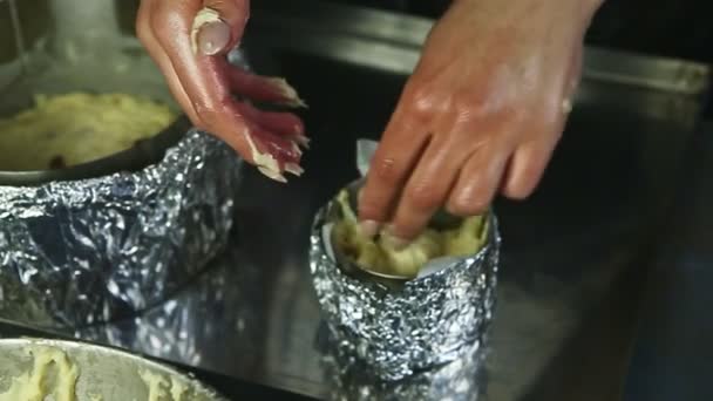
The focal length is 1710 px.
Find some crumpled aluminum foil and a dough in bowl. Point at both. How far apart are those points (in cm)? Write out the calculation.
Crumpled aluminum foil: at (408, 307), depth ≈ 105.9 cm
Dough in bowl: at (412, 252), depth ≈ 109.1 cm
Difference in the image plane ≈ 3.3 cm
Depth difference = 109.1 − 105.9 = 3.2 cm
Distance = √(difference in the image plane² + depth difference²) = √(3.3² + 3.2²) = 4.6 cm
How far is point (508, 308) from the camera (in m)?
1.17
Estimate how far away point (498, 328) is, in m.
1.16
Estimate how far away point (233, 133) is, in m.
0.99
